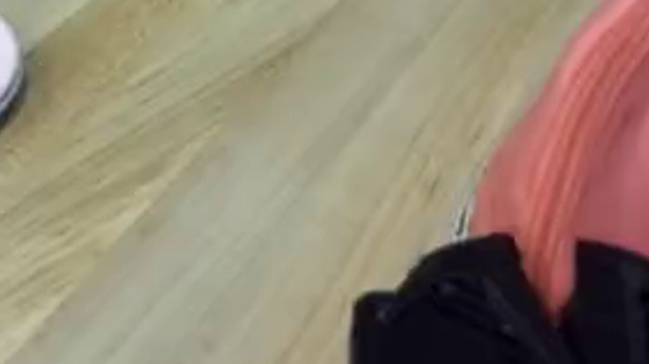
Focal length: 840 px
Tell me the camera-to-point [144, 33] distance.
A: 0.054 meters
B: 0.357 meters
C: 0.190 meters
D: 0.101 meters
B

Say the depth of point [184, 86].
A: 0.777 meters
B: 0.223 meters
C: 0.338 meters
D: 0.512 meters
C

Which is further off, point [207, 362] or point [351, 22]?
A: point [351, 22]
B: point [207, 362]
A

